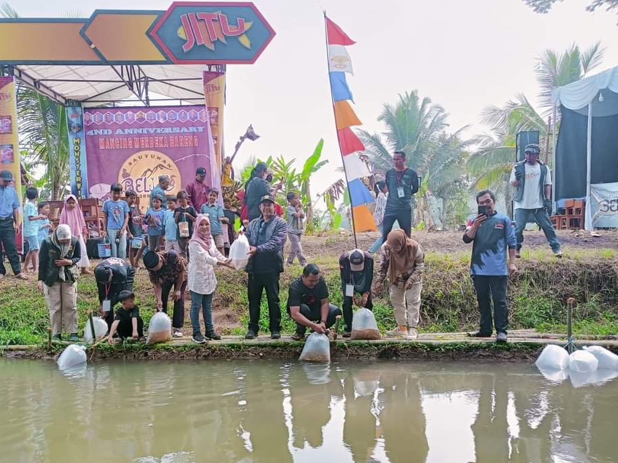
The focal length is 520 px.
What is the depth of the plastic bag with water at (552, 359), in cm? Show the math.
Opposite edges: (536, 360), (568, 360)
Physical span ≈ 33.5 cm
Span in the image = 568 - 536 = 32 px
Depth = focal length * physical span / span in the image = 520 * 33.5 / 32 = 544.4 cm
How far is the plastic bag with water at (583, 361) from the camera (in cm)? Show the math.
Opposite edges: (567, 361), (598, 361)
Physical span ≈ 30.4 cm
Span in the image = 598 - 567 = 31 px
Depth = focal length * physical span / span in the image = 520 * 30.4 / 31 = 509.9 cm
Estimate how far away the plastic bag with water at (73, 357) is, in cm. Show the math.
Opposite edges: (57, 359), (87, 359)
Physical span ≈ 34.7 cm
Span in the image = 87 - 57 = 30 px
Depth = focal length * physical span / span in the image = 520 * 34.7 / 30 = 601.5 cm
